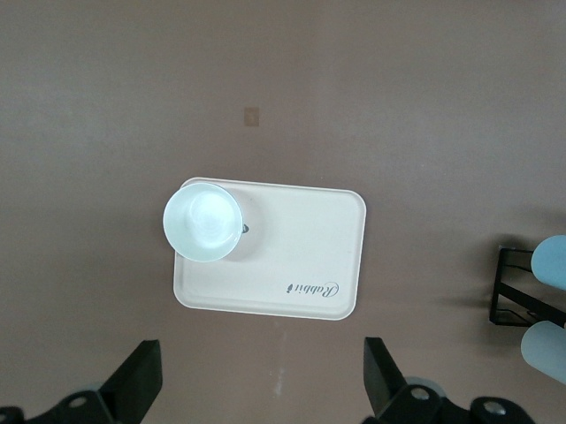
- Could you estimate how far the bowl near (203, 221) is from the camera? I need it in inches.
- 21.6in
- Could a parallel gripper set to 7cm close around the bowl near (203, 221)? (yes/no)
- No
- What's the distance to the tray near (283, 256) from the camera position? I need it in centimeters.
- 57.1cm
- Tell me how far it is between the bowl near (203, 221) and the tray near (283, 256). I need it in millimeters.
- 142mm
